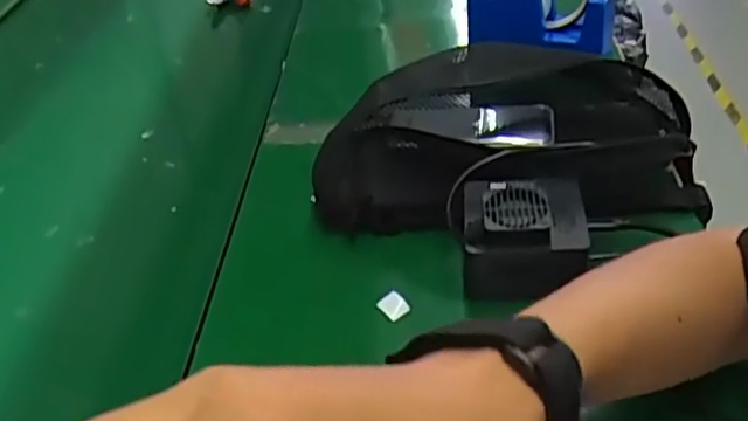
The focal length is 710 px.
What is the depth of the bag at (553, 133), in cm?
54.9
